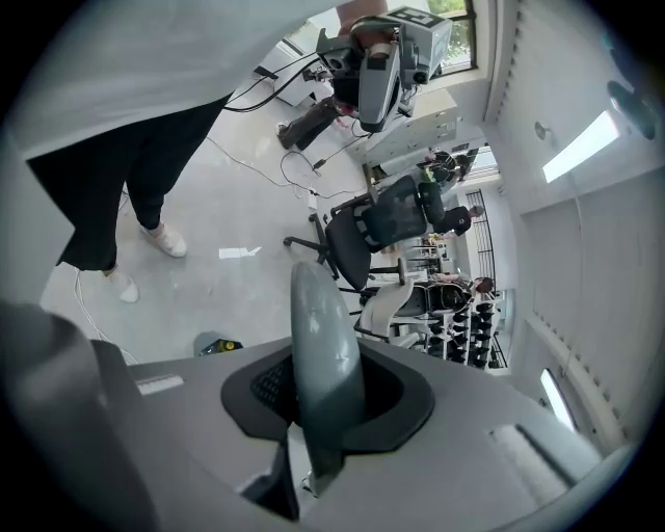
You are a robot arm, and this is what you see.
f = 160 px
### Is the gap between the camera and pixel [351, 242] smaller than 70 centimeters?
nope

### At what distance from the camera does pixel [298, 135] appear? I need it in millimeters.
1117 millimeters, roughly.

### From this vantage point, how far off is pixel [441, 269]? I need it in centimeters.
Its depth is about 311.4 centimeters.

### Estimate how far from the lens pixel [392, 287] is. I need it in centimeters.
About 105.6 centimeters from the camera.

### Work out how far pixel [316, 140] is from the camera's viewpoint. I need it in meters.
Its depth is about 1.656 meters.

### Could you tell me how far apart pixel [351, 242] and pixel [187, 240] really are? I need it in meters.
It comes to 0.982 meters.

